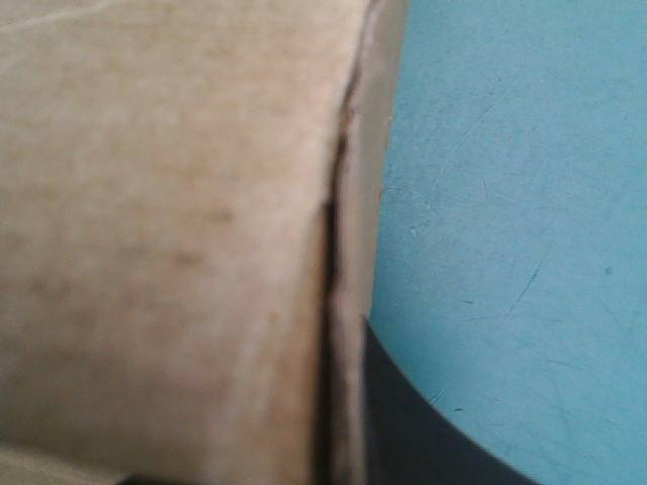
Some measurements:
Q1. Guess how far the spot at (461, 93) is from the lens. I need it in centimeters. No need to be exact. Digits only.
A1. 29

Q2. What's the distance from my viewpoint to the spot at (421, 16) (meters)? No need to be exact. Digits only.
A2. 0.30

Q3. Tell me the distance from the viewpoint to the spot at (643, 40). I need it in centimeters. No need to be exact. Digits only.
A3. 28

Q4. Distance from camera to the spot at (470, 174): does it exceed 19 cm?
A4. Yes.

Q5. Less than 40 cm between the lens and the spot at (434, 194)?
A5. Yes.

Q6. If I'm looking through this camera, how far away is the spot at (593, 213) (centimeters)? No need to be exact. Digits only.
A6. 27

